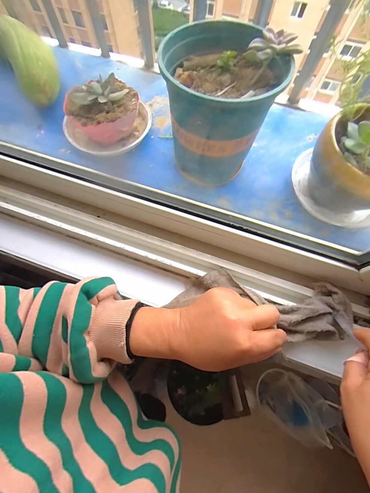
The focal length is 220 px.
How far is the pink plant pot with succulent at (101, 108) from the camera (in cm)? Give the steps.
Edge pixels: (63, 108), (138, 108)
True size ≈ 13.7 cm
Apparent size = 138 - 63 = 75 px
Depth = focal length · true size / apparent size = 220 · 13.7 / 75 = 40.2 cm
